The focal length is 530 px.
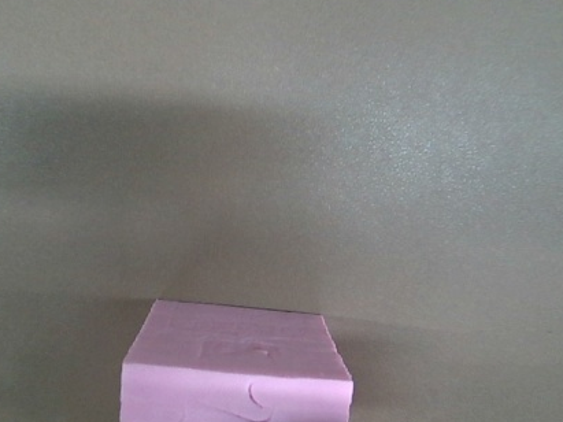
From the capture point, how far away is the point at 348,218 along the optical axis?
0.632 feet

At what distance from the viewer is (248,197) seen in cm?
19.0

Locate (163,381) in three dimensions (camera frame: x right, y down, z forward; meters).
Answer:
(-0.030, 0.044, 0.132)

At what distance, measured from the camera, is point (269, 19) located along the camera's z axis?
0.602 feet

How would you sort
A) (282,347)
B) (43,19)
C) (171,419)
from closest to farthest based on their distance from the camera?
1. (171,419)
2. (282,347)
3. (43,19)

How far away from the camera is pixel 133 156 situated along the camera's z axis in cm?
18.7

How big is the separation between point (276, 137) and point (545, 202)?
101 mm

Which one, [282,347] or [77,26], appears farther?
[77,26]

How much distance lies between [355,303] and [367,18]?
0.329ft

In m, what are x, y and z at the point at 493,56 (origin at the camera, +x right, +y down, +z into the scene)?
(0.073, -0.053, 0.188)

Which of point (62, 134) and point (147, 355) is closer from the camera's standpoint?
point (147, 355)

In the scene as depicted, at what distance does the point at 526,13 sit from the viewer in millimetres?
187

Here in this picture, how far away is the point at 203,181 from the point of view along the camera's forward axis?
18.9 cm

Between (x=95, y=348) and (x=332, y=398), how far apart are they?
10.2cm

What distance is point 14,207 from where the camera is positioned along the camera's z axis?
0.614ft

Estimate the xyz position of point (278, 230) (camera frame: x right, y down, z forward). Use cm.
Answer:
(-0.1, 0.7, 19.2)

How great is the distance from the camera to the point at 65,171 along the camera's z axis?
0.186 metres

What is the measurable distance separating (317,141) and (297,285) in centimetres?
5.2

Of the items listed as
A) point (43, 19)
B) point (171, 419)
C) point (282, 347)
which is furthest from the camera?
point (43, 19)

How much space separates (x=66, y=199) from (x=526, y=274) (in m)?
0.171

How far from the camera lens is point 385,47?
18.6cm

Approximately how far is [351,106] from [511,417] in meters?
0.136
